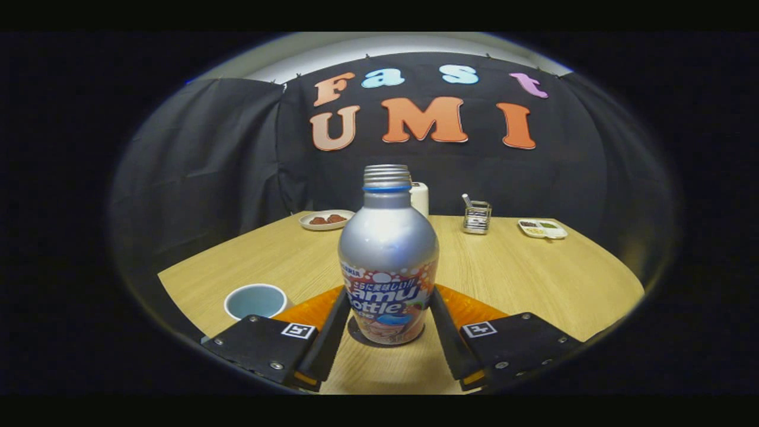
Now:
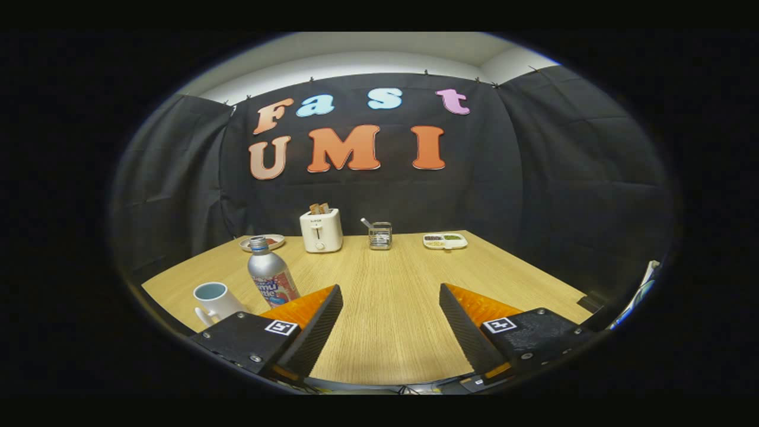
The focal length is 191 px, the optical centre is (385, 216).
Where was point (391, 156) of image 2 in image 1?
[477, 131]
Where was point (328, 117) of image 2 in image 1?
[400, 89]
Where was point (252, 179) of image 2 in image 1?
[315, 151]
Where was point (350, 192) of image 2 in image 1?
[432, 166]
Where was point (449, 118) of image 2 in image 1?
[530, 99]
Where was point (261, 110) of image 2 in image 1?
[318, 84]
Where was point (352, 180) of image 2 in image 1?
[435, 153]
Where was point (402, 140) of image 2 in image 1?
[488, 116]
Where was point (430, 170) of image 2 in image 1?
[521, 149]
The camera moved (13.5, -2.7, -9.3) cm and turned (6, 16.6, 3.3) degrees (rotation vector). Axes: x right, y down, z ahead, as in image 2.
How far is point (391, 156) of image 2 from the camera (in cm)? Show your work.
Same point in image 1: (477, 131)
Lens distortion: too large to triangulate
Estimated depth ≈ 86.3 cm
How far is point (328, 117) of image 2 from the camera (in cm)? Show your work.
Same point in image 1: (400, 89)
Lens distortion: too large to triangulate
Estimated depth ≈ 85.0 cm
